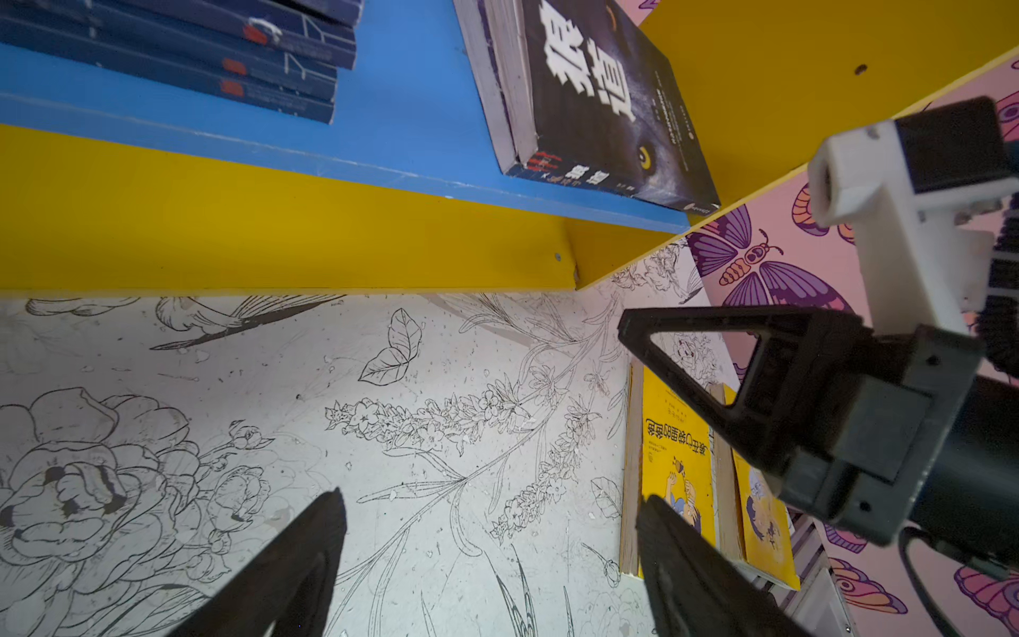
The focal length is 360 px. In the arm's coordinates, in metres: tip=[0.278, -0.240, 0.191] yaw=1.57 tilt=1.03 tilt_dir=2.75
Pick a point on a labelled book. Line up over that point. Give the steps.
Labelled book: pixel (69, 32)
Spot straight below the gripper: (334, 505)
Gap right in the image ≈ -0.127 m
Gap up in the image ≈ 0.120 m
Image right, in the arm's axes = (cos(yaw), sin(yaw)) = (cos(1.57), sin(1.57)) = (0.001, 1.000)
Image up, in the arm's axes = (-sin(yaw), cos(yaw)) = (-1.000, 0.001)
Move = gap right * image right + gap up * image up = -0.127 * (0.001, 1.000) + 0.120 * (-1.000, 0.001) = (-0.120, -0.127) m
New position = tip + move = (0.278, -0.240) + (-0.120, -0.127) = (0.158, -0.367) m
Distance to move = sqrt((-0.120)^2 + (-0.127)^2) = 0.175 m
Lined up before the move (within 0.02 m)? 0.175 >= 0.02, so no
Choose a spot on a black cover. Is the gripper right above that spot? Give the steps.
Black cover: pixel (585, 136)
Spot straight below the gripper: (334, 505)
Gap right in the image ≈ 0.070 m
Gap up in the image ≈ 0.181 m
Image right, in the arm's axes = (cos(yaw), sin(yaw)) = (cos(1.57), sin(1.57)) = (0.001, 1.000)
Image up, in the arm's axes = (-sin(yaw), cos(yaw)) = (-1.000, 0.001)
Move = gap right * image right + gap up * image up = 0.070 * (0.001, 1.000) + 0.181 * (-1.000, 0.001) = (-0.181, 0.070) m
New position = tip + move = (0.278, -0.240) + (-0.181, 0.070) = (0.097, -0.170) m
Distance to move = sqrt((-0.181)^2 + 0.070^2) = 0.194 m
Lined up (within 0.02 m)? 0.194 >= 0.02, so no
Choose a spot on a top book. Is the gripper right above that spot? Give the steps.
Top book: pixel (581, 100)
Spot straight below the gripper: (334, 505)
Gap right in the image ≈ 0.068 m
Gap up in the image ≈ 0.204 m
Image right, in the arm's axes = (cos(yaw), sin(yaw)) = (cos(1.57), sin(1.57)) = (0.001, 1.000)
Image up, in the arm's axes = (-sin(yaw), cos(yaw)) = (-1.000, 0.001)
Move = gap right * image right + gap up * image up = 0.068 * (0.001, 1.000) + 0.204 * (-1.000, 0.001) = (-0.204, 0.068) m
New position = tip + move = (0.278, -0.240) + (-0.204, 0.068) = (0.074, -0.172) m
Distance to move = sqrt((-0.204)^2 + 0.068^2) = 0.215 m
Lined up (within 0.02 m)? 0.215 >= 0.02, so no
